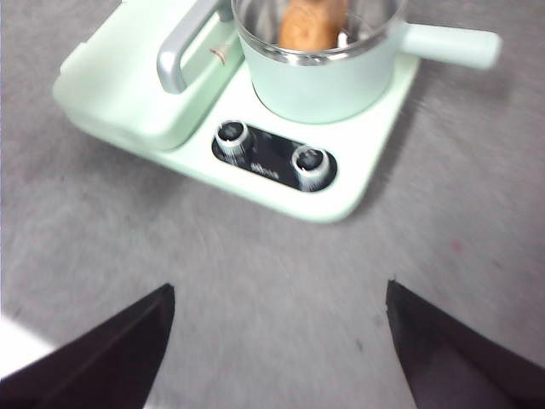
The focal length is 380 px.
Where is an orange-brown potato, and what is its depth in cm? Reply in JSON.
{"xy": [312, 23], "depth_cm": 35.1}
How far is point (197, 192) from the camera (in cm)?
43.6
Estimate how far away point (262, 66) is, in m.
0.35
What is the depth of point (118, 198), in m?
0.45
